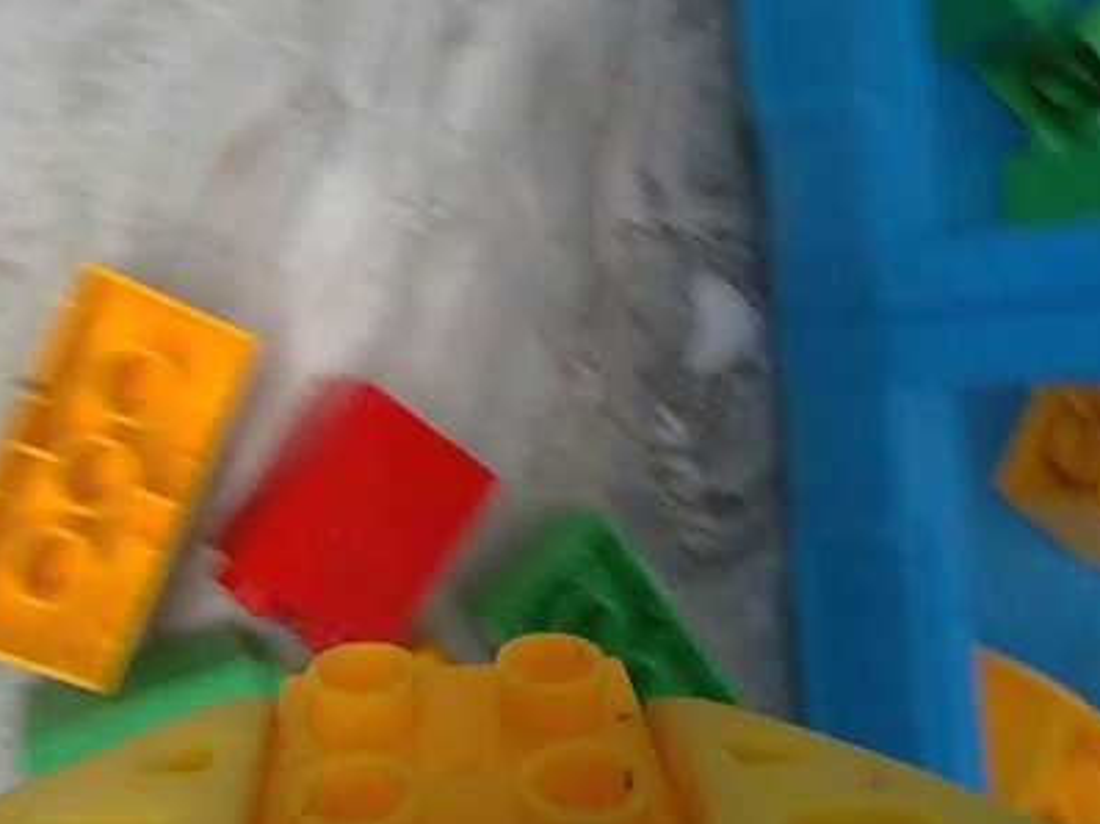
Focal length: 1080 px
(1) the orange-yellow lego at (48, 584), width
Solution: Roughly 3.2 centimeters
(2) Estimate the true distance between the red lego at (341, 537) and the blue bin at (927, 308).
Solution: Roughly 11.0 centimeters
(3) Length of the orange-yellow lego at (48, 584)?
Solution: Roughly 6.3 centimeters
